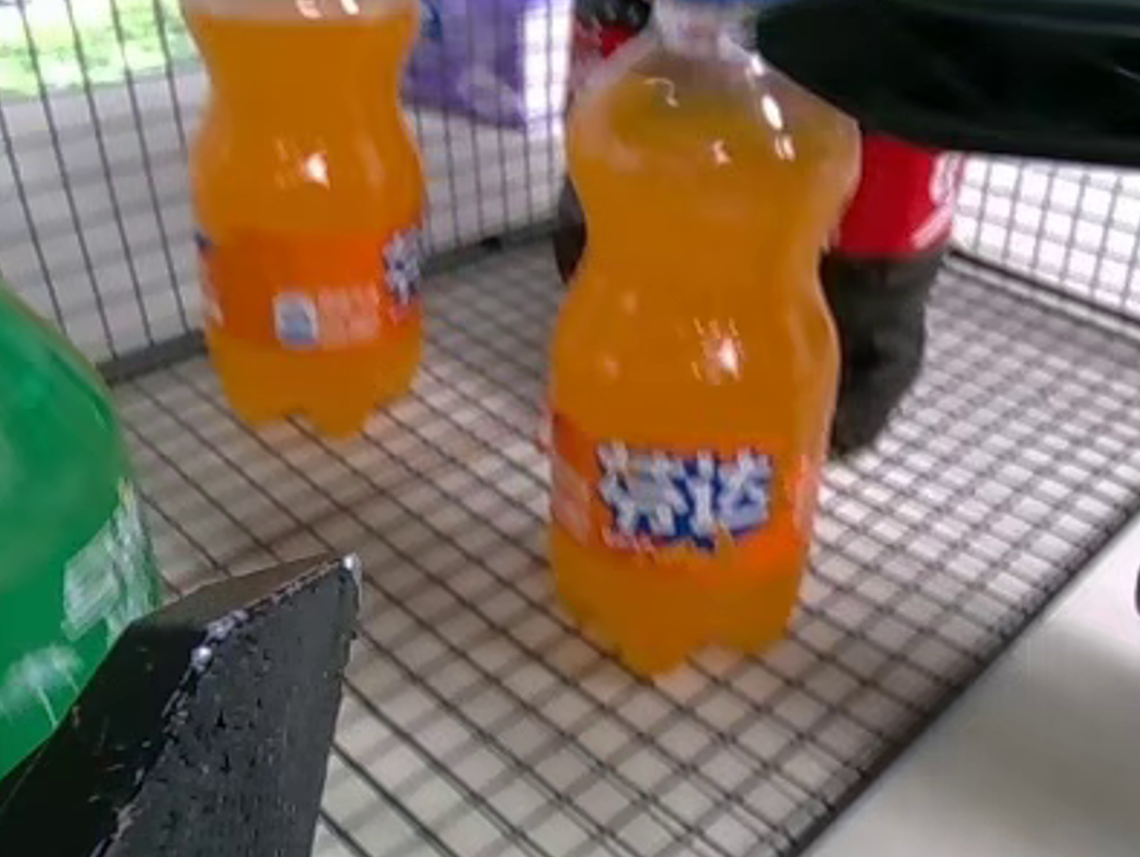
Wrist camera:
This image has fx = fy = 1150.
Looking at the label near [282, 290], how wide is it? I need it in cm. Answer in a sentence.
Answer:
It measures about 3.2 cm.
Estimate the actual length of the label near [282, 290]. I need it in cm. Answer in a sentence.
Answer:
I'd put the label near [282, 290] at 5.9 cm.
distance from camera to the label near [282, 290]? I need it in cm. Tell me briefly.
Answer:
31.3 cm from the camera.
